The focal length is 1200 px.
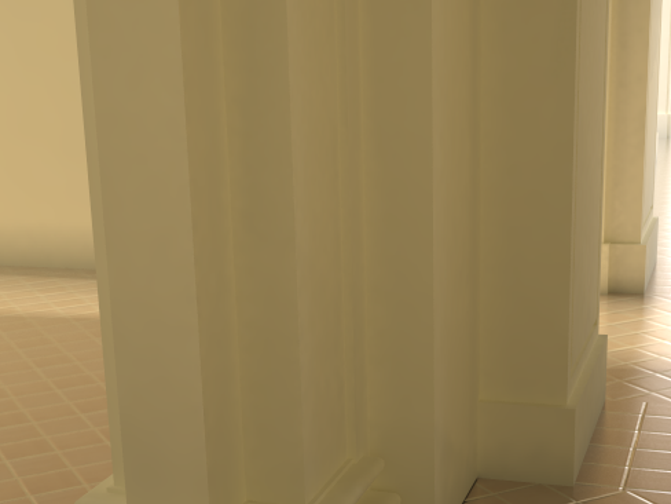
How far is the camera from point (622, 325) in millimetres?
9309

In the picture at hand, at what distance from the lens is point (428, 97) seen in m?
5.04

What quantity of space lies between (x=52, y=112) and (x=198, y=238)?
7.99 meters

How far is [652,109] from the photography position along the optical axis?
1078 centimetres

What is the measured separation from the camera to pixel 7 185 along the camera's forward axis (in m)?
12.2

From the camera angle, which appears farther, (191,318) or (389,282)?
(389,282)

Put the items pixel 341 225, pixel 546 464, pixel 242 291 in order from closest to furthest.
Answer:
pixel 242 291 < pixel 341 225 < pixel 546 464

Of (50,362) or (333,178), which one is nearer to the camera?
(333,178)

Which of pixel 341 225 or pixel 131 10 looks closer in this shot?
pixel 131 10

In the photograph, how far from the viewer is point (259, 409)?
4.71 m

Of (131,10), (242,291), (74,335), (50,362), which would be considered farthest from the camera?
(74,335)

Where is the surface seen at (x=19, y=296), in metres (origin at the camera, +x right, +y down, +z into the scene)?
(-2.87, 0.41, 10.93)

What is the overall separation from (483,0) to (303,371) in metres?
2.23

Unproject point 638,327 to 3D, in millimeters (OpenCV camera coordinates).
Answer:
(2329, 581, 9256)

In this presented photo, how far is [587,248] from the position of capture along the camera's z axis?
666 cm

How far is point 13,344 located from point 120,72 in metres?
5.49

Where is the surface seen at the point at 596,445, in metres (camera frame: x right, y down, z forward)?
(1.47, 1.09, 6.73)

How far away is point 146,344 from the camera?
14.5 ft

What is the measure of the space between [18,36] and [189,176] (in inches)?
323

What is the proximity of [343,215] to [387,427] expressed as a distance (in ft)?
3.34

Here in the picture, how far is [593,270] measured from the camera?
6.97 m

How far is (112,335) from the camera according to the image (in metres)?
4.85

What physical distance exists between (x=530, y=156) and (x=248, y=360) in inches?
79.5
